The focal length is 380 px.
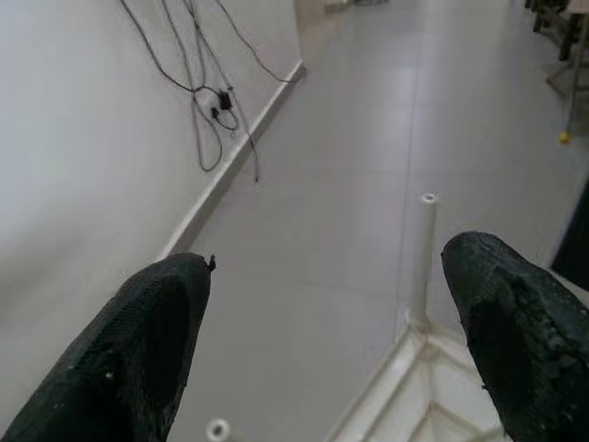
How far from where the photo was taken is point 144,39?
0.99 metres

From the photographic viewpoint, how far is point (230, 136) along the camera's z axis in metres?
1.47

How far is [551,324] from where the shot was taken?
0.06m

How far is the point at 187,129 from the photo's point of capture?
3.955 feet

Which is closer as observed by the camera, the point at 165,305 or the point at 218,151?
the point at 165,305

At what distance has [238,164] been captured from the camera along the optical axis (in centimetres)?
152.5

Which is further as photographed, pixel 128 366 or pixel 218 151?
pixel 218 151

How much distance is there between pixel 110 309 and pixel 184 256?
2.7 cm

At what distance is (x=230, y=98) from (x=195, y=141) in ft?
0.88

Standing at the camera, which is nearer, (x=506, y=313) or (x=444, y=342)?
(x=506, y=313)

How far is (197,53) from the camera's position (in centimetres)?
121.1

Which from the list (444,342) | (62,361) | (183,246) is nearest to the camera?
(62,361)

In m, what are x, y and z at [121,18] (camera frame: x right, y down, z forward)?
(-0.409, -0.481, 0.906)

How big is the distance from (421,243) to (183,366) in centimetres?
67.6

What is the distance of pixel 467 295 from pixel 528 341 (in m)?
0.02

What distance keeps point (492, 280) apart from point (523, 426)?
1.04 inches

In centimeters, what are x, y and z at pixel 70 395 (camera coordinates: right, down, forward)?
(-3.3, 2.6, 5.6)

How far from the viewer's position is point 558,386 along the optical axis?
0.199 feet

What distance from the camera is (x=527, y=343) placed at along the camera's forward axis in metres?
0.07

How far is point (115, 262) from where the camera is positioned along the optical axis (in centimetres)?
96.6

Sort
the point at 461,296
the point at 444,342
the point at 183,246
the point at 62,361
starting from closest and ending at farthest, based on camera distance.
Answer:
the point at 62,361 < the point at 461,296 < the point at 444,342 < the point at 183,246

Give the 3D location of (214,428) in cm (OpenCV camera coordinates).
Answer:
(-8.9, 23.3, 42.8)
